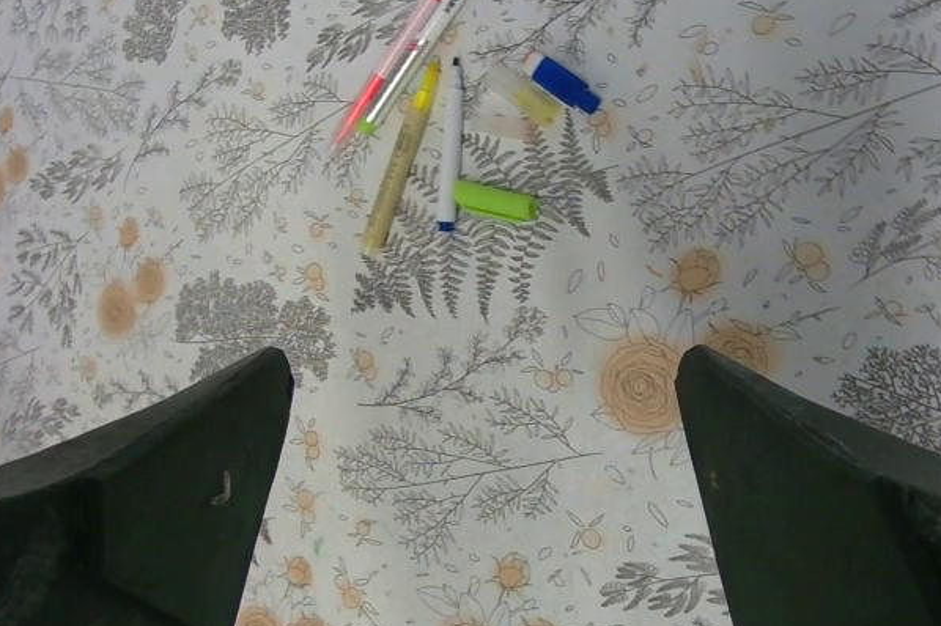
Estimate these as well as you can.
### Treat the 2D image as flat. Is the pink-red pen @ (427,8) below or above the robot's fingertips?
The pink-red pen @ (427,8) appears above the robot's fingertips in the 2D image.

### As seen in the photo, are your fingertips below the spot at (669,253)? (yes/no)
Yes.

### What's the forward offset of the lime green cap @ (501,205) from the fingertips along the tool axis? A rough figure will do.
Roughly 15 cm ahead of the tips.

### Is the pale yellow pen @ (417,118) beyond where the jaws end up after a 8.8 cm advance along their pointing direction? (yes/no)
yes

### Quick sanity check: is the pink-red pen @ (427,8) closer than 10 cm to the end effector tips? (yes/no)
no

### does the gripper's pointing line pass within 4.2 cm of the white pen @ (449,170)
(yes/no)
no

